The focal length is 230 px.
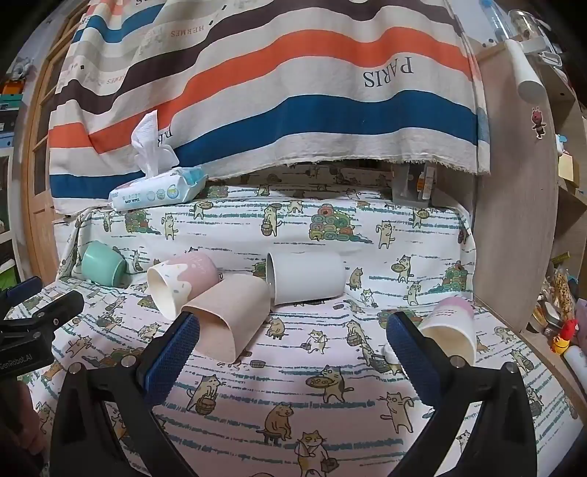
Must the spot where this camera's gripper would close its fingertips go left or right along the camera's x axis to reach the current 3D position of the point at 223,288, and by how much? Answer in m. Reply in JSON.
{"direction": "left", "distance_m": 0.082}

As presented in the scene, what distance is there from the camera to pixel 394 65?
0.25 meters

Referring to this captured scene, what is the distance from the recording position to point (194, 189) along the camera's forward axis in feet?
1.30

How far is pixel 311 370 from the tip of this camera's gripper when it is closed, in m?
0.12

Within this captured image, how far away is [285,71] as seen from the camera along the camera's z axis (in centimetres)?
28.7

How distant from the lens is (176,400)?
0.509ft

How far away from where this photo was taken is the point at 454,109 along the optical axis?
243 millimetres

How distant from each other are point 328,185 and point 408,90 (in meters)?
0.27

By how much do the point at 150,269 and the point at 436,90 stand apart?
50.9cm

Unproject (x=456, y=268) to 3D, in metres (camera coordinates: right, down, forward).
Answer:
(0.345, 0.045, 0.388)

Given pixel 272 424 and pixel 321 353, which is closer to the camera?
pixel 272 424

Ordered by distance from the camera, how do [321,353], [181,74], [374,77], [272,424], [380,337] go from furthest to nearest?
1. [181,74]
2. [374,77]
3. [380,337]
4. [321,353]
5. [272,424]

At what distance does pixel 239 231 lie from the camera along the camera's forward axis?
1.221 ft

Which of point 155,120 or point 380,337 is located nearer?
point 380,337

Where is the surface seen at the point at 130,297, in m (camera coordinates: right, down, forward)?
(-0.298, 0.091, 0.324)

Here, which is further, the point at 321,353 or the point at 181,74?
the point at 181,74

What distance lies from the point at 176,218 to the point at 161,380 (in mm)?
367

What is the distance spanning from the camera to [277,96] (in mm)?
321

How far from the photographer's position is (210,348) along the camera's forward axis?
0.747ft

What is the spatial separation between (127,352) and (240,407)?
0.17 metres

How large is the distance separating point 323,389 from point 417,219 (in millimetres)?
323

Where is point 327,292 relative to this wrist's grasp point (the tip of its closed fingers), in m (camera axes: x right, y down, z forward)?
(0.049, 0.031, 0.204)

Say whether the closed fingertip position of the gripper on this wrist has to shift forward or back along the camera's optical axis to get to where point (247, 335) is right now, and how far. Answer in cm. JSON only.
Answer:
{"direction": "forward", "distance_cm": 9.6}

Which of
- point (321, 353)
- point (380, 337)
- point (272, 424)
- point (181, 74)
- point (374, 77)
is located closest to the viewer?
point (272, 424)

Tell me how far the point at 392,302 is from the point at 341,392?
0.805ft

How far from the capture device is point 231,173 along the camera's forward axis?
436 millimetres

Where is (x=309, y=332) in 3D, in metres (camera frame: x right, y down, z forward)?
(0.021, 0.109, 0.276)
